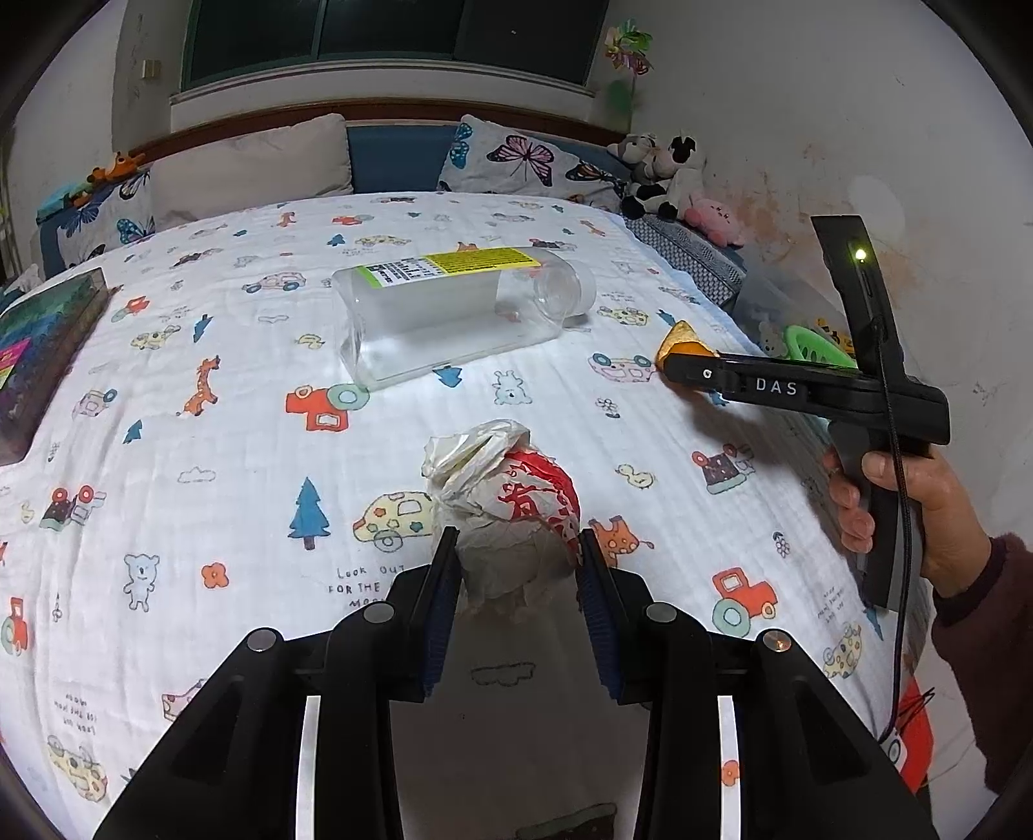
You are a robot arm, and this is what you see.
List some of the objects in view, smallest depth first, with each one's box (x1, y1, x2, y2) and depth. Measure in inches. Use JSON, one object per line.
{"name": "clear plastic bottle", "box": [333, 247, 595, 390], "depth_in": 9.7}
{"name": "butterfly print pillow", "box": [438, 115, 624, 211], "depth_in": 36.6}
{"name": "pink plush toy", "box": [680, 197, 745, 247], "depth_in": 39.2}
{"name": "black white plush toy", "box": [608, 134, 705, 220], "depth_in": 42.9}

